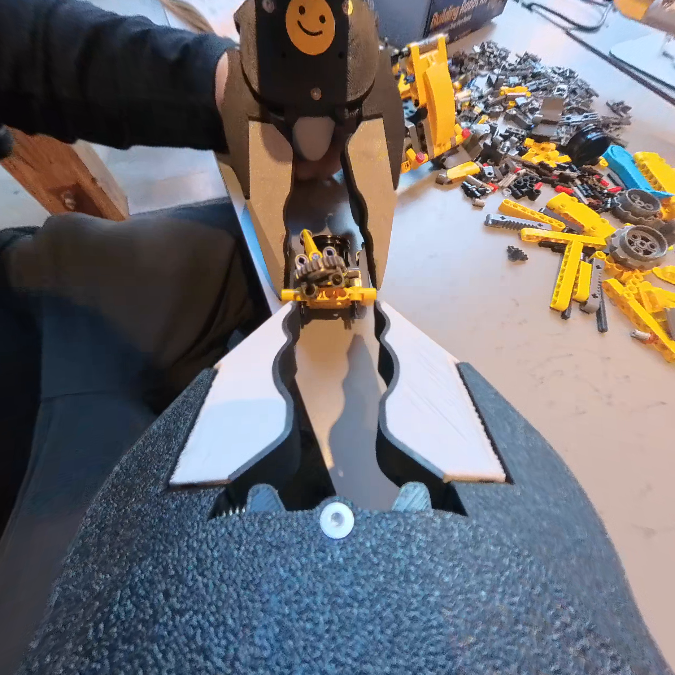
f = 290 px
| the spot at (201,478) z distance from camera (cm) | 6.3 |
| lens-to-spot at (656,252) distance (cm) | 22.3 |
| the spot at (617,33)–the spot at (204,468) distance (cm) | 83.8 |
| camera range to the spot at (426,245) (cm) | 23.8 |
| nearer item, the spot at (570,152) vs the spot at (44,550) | spot at (44,550) |
